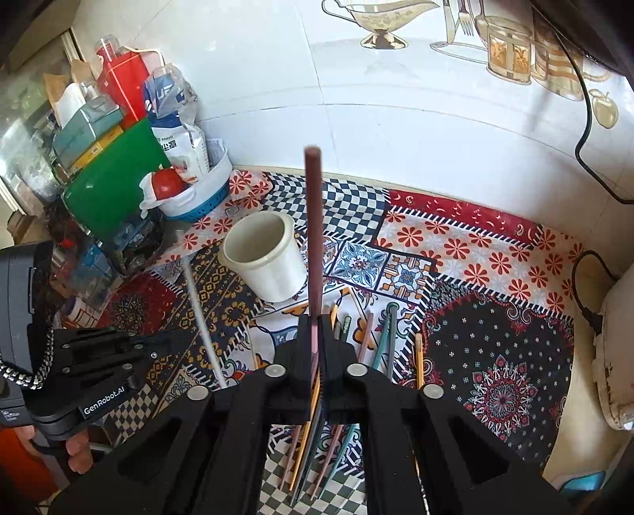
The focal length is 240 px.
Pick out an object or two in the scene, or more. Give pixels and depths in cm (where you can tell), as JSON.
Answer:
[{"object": "black cable", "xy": [588, 119]}, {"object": "cup", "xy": [264, 257]}, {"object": "pink chopstick", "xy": [313, 233]}, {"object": "green board", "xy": [107, 193], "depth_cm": 39.3}]

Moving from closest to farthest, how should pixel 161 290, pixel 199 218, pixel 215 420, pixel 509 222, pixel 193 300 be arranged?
pixel 215 420 < pixel 509 222 < pixel 193 300 < pixel 161 290 < pixel 199 218

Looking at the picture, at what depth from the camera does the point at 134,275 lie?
0.385 m

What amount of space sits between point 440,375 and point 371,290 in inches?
5.58

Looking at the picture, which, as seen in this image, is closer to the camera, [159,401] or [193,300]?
[159,401]

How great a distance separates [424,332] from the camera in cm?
26.0

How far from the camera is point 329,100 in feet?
0.960

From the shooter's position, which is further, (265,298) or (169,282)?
(169,282)

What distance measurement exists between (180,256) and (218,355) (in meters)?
0.215

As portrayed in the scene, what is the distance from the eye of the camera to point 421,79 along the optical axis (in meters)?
0.204

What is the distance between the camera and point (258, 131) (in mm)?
406

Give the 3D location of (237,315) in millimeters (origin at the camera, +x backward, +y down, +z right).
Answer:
(-335, 77, -104)

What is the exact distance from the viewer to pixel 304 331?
0.102 m

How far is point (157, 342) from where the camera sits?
158mm

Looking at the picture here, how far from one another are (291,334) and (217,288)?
0.153 m

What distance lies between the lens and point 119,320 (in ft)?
1.252

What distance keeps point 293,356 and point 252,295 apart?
276 mm

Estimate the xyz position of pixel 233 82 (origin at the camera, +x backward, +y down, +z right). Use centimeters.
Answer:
(-32.7, -31.0, -13.2)
